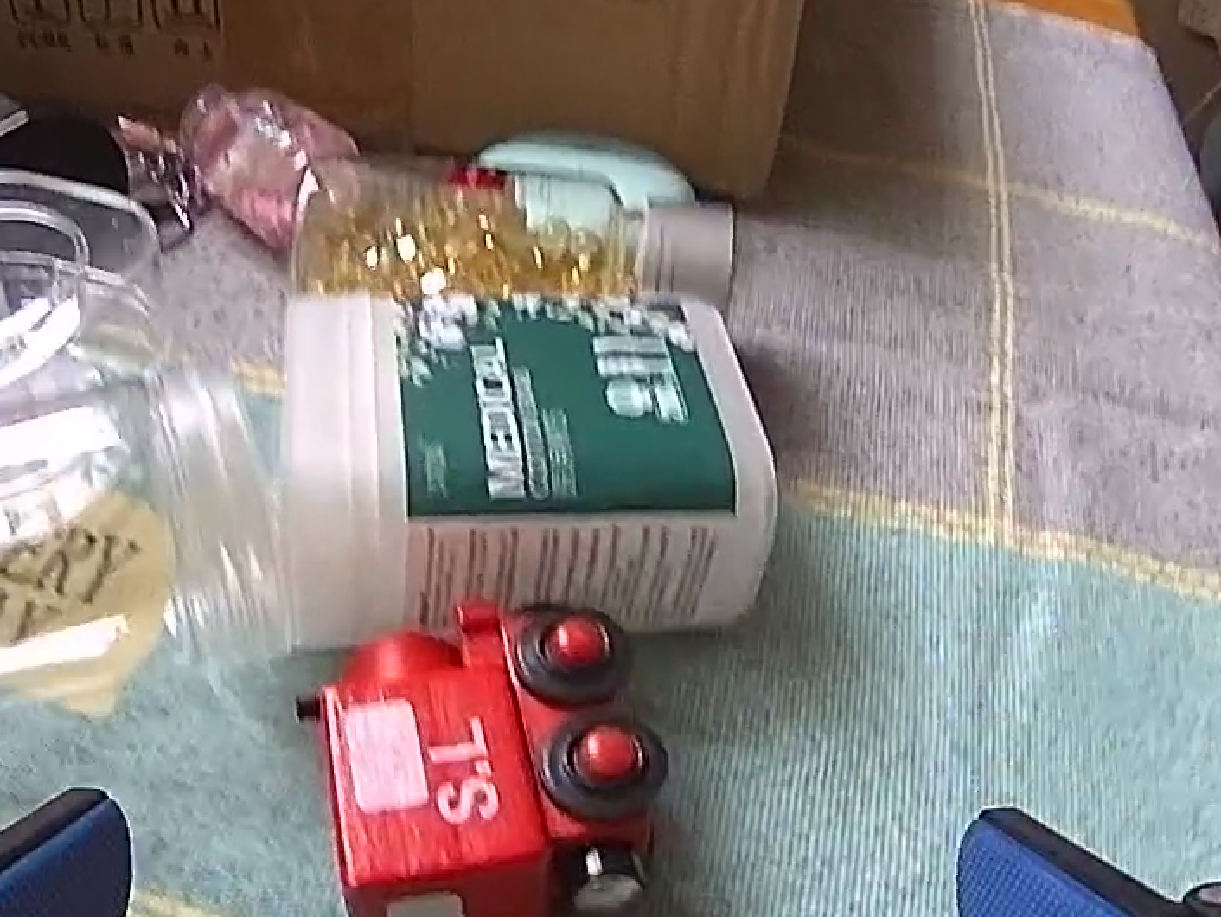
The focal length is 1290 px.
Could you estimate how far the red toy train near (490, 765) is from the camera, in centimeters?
Approximately 18.6 cm.

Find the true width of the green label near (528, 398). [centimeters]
5.5 cm

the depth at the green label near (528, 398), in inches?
Approximately 8.7 in.

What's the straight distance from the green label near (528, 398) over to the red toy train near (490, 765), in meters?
It comes to 0.067 m.

